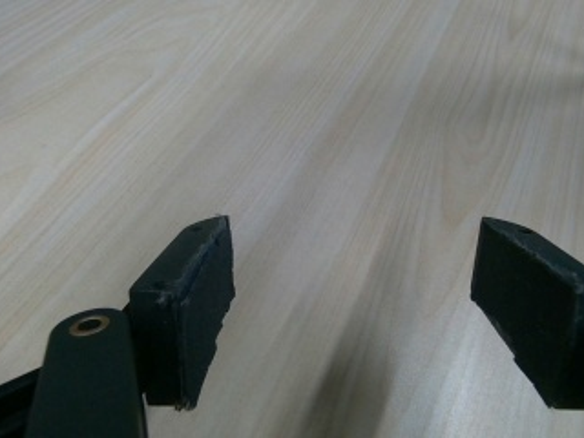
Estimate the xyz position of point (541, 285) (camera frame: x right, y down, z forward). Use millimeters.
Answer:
(48, 13, 73)

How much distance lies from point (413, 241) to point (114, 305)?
0.112 metres

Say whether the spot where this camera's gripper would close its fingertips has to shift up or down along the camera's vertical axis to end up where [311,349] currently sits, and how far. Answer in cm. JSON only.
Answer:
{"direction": "down", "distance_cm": 3.7}

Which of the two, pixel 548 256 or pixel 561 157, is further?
pixel 561 157

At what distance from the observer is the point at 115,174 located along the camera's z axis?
0.169 meters

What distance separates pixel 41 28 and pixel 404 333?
0.240m

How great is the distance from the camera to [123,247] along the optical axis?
151 millimetres

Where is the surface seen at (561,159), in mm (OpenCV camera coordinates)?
(130, -29, 182)

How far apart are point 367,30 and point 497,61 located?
0.078 m

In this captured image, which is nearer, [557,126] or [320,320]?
[320,320]

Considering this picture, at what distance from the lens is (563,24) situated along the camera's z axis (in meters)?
0.246

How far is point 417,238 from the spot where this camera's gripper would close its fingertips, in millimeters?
55

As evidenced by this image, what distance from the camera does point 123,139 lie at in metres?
0.179

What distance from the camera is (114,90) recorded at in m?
0.196

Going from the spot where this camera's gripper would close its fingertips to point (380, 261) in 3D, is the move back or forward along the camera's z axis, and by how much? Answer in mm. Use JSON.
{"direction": "forward", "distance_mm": 39}

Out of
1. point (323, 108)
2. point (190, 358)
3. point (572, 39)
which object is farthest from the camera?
point (572, 39)

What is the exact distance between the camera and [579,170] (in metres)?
0.179

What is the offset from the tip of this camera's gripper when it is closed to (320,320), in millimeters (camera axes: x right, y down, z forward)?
(-8, 29, 26)

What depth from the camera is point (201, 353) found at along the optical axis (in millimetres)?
78

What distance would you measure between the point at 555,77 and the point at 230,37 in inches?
7.34

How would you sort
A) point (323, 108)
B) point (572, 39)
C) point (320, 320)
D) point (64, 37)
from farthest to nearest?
1. point (572, 39)
2. point (64, 37)
3. point (323, 108)
4. point (320, 320)

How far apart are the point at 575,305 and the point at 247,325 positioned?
0.098 m

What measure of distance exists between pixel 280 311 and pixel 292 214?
0.133ft

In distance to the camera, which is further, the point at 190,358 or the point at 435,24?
the point at 435,24

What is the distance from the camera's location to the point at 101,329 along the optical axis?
66 mm

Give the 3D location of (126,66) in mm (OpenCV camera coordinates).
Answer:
(-84, -78, 206)

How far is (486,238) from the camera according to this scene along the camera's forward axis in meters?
0.092
